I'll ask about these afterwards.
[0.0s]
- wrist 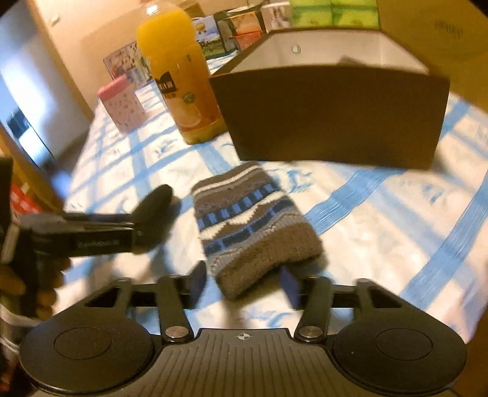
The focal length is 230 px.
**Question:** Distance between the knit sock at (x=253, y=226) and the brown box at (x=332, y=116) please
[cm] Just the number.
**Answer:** 13.1

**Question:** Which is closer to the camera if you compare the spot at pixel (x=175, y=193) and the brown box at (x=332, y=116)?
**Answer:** brown box at (x=332, y=116)

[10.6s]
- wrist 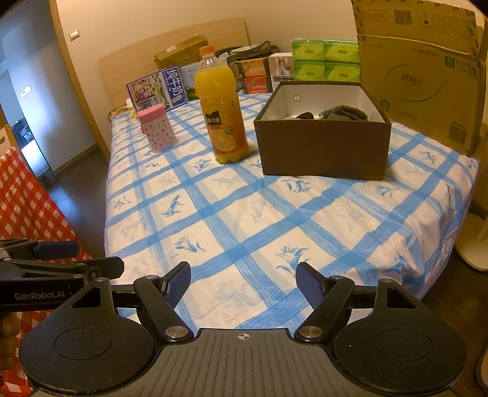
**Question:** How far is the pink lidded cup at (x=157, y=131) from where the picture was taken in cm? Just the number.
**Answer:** 61.9

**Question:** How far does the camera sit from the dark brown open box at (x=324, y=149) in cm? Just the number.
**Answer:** 37.6

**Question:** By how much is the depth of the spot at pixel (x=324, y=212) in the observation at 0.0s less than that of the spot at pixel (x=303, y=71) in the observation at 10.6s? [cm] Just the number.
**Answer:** 50.5

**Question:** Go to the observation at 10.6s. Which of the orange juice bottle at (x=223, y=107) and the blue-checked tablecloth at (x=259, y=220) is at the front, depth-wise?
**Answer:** blue-checked tablecloth

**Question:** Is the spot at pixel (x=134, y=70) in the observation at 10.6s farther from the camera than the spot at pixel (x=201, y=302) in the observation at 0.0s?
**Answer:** yes

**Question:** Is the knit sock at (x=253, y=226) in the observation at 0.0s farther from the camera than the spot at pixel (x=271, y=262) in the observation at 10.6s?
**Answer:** no

